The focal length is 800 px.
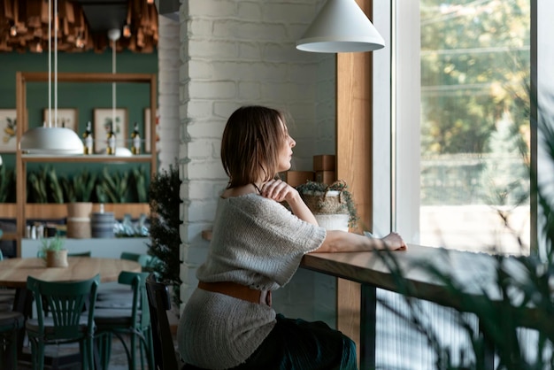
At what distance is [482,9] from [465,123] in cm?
39

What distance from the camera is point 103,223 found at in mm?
7699

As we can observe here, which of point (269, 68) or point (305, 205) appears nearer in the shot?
point (305, 205)

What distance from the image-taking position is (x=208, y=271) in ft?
7.52

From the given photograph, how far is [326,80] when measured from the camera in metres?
3.61

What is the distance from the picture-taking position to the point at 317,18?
107 inches

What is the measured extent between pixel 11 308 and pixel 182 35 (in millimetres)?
3285

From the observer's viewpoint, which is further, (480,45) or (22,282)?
(22,282)

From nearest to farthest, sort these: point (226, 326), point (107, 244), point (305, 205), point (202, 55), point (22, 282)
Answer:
point (226, 326) → point (305, 205) → point (202, 55) → point (22, 282) → point (107, 244)

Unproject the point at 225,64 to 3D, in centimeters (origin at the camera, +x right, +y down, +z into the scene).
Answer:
(-24, -55, 364)

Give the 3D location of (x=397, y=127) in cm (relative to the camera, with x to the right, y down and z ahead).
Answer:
(50, -24, 332)

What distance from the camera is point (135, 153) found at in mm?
8781

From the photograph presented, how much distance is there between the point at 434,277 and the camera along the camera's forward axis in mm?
417

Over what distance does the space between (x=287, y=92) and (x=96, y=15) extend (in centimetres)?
671

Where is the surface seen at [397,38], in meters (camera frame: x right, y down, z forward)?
(0.50, -0.61, 3.33)

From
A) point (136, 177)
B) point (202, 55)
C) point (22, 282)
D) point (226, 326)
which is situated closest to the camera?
point (226, 326)

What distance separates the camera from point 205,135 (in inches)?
143

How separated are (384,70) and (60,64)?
35.2 ft

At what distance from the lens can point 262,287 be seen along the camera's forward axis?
2268 millimetres

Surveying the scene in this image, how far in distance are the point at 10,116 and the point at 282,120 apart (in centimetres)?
1146

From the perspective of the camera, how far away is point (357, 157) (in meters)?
3.29

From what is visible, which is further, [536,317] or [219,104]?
[219,104]

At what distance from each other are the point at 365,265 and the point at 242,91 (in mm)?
1832
